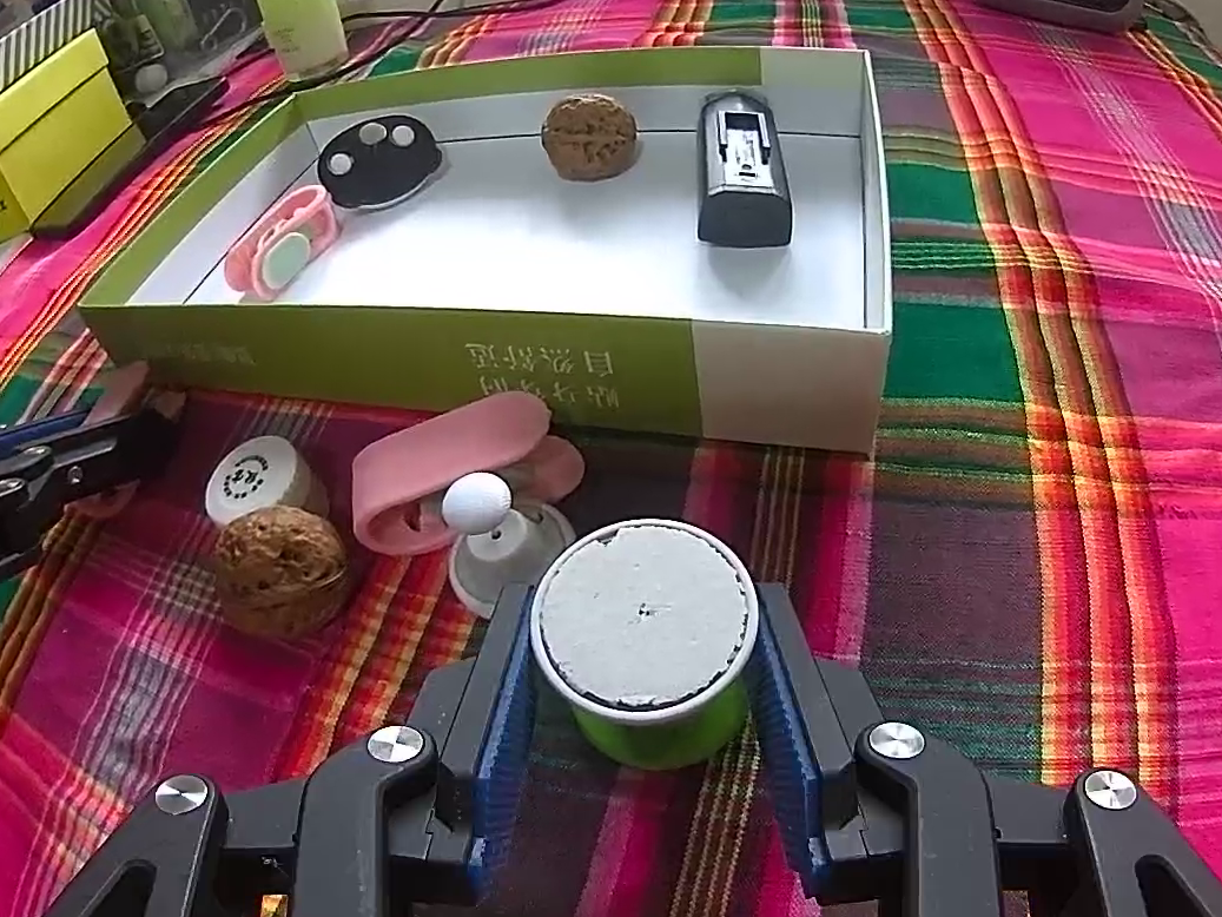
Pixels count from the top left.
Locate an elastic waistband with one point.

Not in frame

Before I do anything, I need to know how wide the grey-white lid at 641,634 is. Measure in cm.

3.4cm

